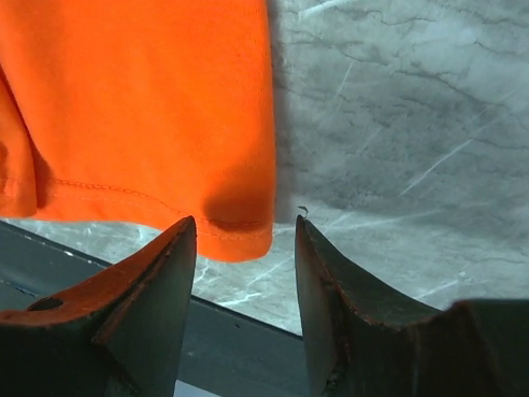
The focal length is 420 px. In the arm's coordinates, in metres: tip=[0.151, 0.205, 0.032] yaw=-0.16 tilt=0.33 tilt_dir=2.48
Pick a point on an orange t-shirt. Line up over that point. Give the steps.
Orange t-shirt: pixel (89, 75)
Going straight down, the gripper lands at: (251, 210)
Error right in the picture ≈ -0.061 m
Error up in the picture ≈ 0.043 m
Picture right, in the arm's axes = (cos(yaw), sin(yaw)) = (cos(-0.16), sin(-0.16)) = (0.987, -0.159)
Picture up, in the arm's axes = (-sin(yaw), cos(yaw)) = (0.159, 0.987)
Move = error right × picture right + error up × picture up = -0.061 × (0.987, -0.159) + 0.043 × (0.159, 0.987) = (-0.053, 0.052) m
Target = tip + move = (0.151, 0.205) + (-0.053, 0.052) = (0.098, 0.257) m
Distance to move = √((-0.053)² + 0.052²) = 0.074 m
Lined up already (within 0.02 m)? 0.074 ≥ 0.02, so no
